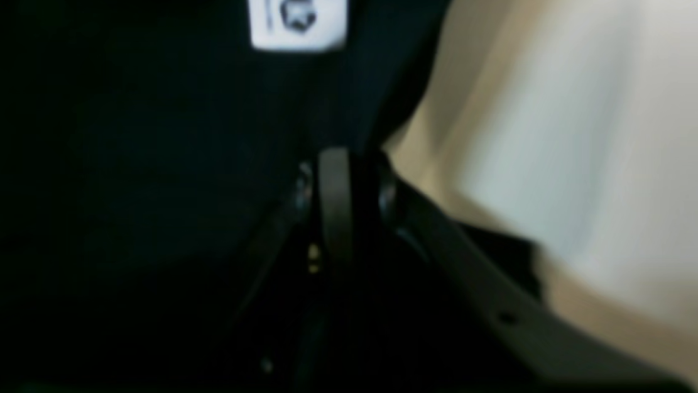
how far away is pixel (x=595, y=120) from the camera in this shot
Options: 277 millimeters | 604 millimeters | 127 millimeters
127 millimeters
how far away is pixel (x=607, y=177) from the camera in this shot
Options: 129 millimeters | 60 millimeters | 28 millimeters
129 millimeters
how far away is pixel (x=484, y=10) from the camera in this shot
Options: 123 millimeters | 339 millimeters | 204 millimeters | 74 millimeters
123 millimeters
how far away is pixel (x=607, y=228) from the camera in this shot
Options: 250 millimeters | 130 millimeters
130 millimeters
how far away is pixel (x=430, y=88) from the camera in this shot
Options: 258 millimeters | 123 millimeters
123 millimeters
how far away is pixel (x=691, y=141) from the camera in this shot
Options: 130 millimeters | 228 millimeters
130 millimeters
